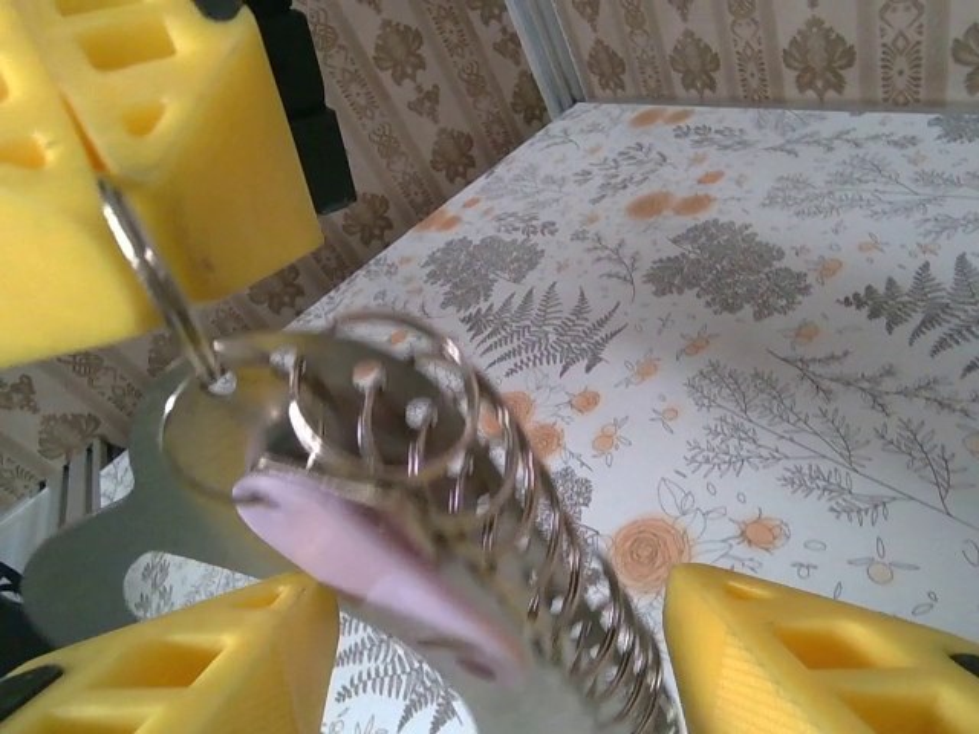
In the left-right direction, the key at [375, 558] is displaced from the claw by 0.7 in to the left.
